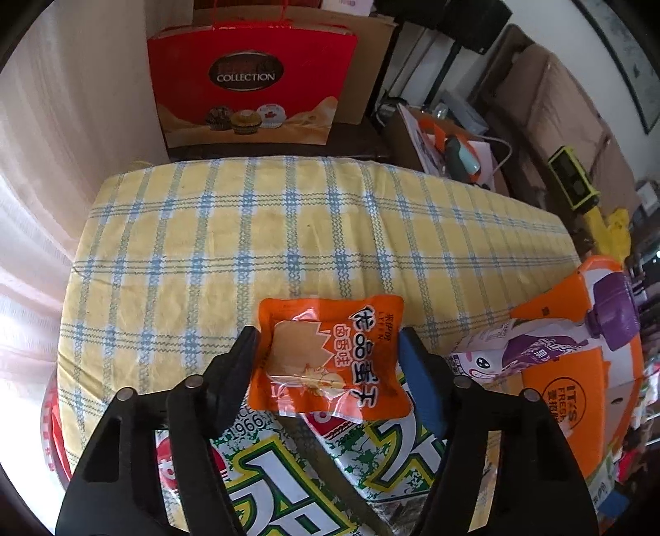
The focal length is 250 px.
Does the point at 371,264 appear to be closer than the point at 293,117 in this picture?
Yes

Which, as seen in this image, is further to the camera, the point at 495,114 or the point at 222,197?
the point at 495,114

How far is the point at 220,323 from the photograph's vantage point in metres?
0.12

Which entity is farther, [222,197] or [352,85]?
[352,85]

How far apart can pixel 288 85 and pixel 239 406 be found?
42.5 centimetres

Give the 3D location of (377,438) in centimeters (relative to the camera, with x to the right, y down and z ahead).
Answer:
(2.4, 8.5, 10.3)

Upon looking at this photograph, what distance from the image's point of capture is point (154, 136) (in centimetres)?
24.8

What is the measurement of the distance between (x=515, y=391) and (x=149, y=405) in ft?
0.74

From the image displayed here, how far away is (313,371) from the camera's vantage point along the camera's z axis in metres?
0.11

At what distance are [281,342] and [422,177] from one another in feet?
0.60

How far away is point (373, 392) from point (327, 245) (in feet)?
0.30

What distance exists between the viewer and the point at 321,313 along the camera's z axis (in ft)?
0.42

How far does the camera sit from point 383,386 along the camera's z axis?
10.8cm

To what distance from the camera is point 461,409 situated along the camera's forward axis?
62 millimetres

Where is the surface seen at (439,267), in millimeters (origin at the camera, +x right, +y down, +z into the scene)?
(80, 1, 171)

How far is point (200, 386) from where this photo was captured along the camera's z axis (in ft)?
0.23

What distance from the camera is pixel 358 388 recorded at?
0.10m

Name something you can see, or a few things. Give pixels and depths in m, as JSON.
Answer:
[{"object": "red gift bag", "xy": [252, 83], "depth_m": 0.312}, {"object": "yellow cloth", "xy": [248, 248], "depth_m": 0.146}, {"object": "orange snack packet", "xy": [330, 359], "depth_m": 0.112}]
